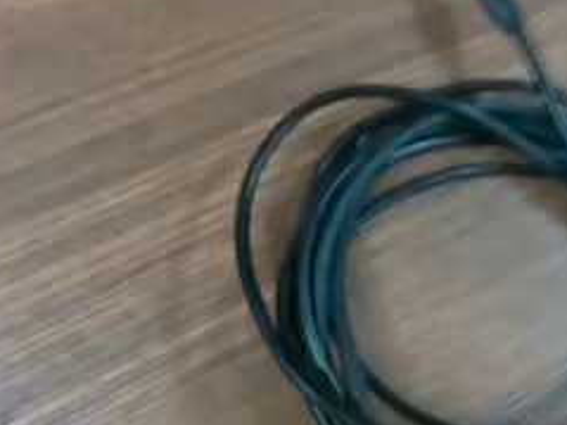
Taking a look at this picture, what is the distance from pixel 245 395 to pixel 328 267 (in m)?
0.04

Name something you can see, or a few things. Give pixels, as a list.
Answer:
- cables [302, 293]

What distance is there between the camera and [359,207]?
20.0cm

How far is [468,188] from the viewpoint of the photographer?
0.21m

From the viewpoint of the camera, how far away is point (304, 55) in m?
0.22

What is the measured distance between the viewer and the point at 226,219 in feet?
0.67

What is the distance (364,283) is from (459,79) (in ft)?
0.22

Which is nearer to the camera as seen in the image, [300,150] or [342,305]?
[342,305]

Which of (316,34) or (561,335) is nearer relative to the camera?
(561,335)

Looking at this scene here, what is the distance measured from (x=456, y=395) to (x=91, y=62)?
0.425 feet

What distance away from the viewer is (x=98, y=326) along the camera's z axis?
0.19 metres

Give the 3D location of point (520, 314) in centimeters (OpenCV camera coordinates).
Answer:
(6.4, 2.7, 20.0)

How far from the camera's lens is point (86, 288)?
19.5 cm

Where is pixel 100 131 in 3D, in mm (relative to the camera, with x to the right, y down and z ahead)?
(-46, -21, 208)

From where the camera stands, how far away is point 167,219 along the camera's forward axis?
202 mm

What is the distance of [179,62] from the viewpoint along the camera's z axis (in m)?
0.21

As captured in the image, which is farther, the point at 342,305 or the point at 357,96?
the point at 357,96
